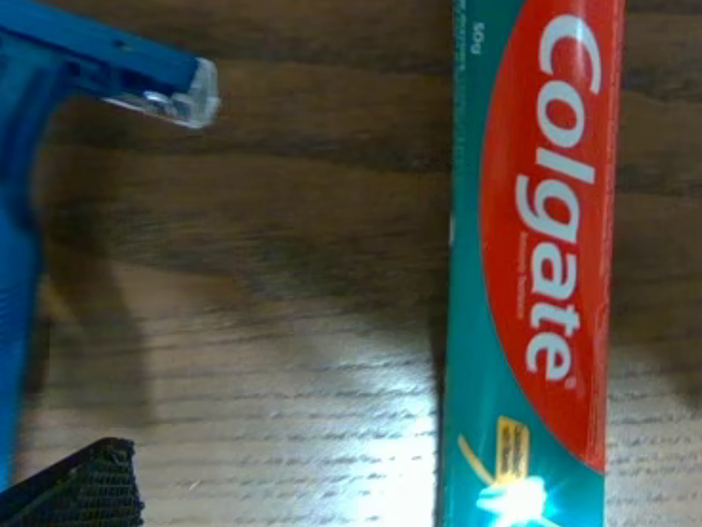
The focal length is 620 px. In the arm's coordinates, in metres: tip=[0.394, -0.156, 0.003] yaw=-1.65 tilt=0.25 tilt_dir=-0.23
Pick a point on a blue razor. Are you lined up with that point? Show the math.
Blue razor: pixel (58, 56)
Where the gripper would land: (413, 435)
Error right in the picture ≈ -0.047 m
Error up in the picture ≈ 0.059 m
Picture right, in the arm's axes = (cos(yaw), sin(yaw)) = (cos(-1.65), sin(-1.65)) = (-0.079, -0.997)
Picture up, in the arm's axes = (-sin(yaw), cos(yaw)) = (0.997, -0.079)
Move = error right * picture right + error up * picture up = -0.047 * (-0.079, -0.997) + 0.059 * (0.997, -0.079) = (0.063, 0.042) m
Target = tip + move = (0.394, -0.156) + (0.063, 0.042) = (0.457, -0.114) m
Distance to move = sqrt(0.063^2 + 0.042^2) = 0.076 m
Lined up (within 0.02 m)? 0.076 >= 0.02, so no
